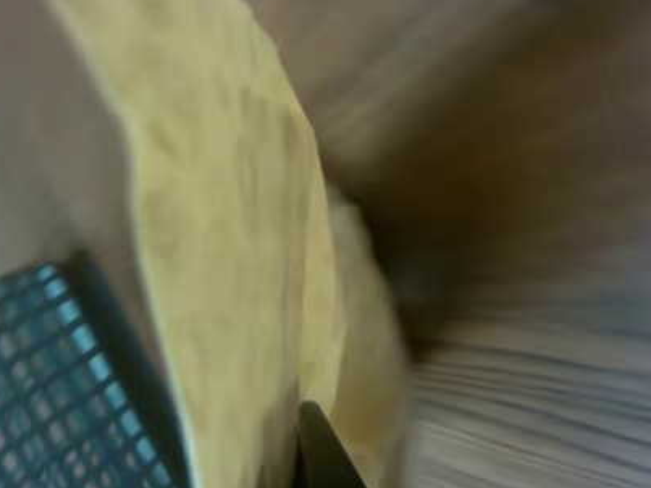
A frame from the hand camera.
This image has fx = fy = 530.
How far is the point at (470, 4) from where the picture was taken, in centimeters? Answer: 12.1
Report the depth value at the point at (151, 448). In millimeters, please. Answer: 584
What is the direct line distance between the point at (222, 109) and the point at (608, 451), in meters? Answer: 0.143
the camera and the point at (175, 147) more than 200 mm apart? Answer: no
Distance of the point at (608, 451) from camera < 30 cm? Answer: yes
